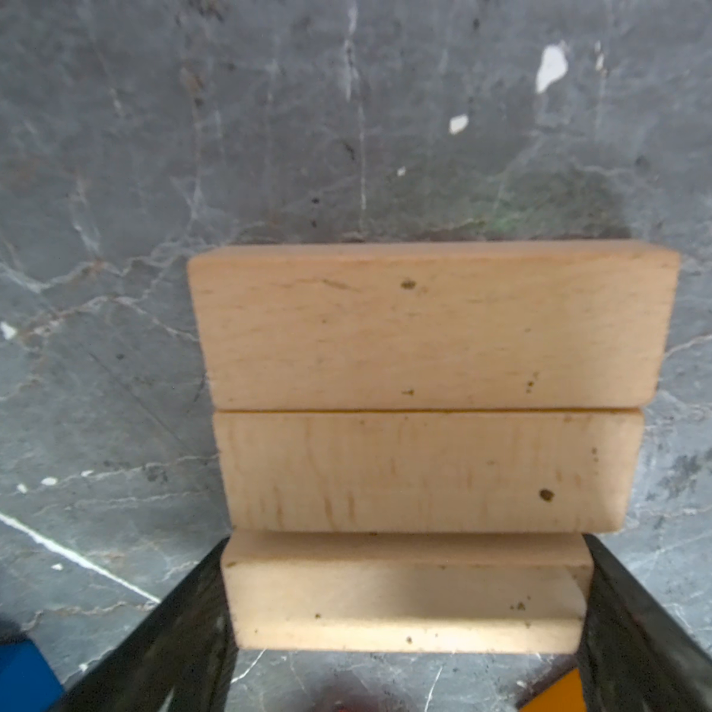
<question>If I stand where the camera is, which way do I move my hand to go from the tan wood block at [423, 324] to the blue cube at [4, 678], right or left?
1: right 2: left</question>
<answer>2: left</answer>
<question>Should the gripper head right in the camera's view if it wants to get sideways closer to the blue cube at [4, 678]?
1: no 2: yes</question>
<answer>1: no</answer>
<question>Is `depth(the tan wood block at [423, 324]) - depth(the blue cube at [4, 678])` positive or negative?
1: positive 2: negative</question>
<answer>2: negative</answer>
